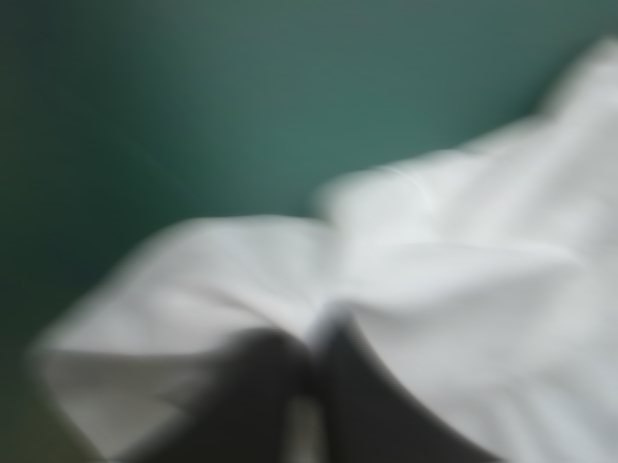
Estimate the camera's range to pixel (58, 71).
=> 24.4cm
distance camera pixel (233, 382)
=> 8.0cm
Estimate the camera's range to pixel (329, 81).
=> 25.7cm
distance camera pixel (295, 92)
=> 25.4cm
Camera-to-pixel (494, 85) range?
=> 26.4cm
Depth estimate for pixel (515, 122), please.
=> 26.2cm
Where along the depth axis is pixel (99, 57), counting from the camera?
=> 24.8cm
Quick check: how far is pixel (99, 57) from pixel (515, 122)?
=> 22.2cm
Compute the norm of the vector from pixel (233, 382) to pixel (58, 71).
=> 22.2cm
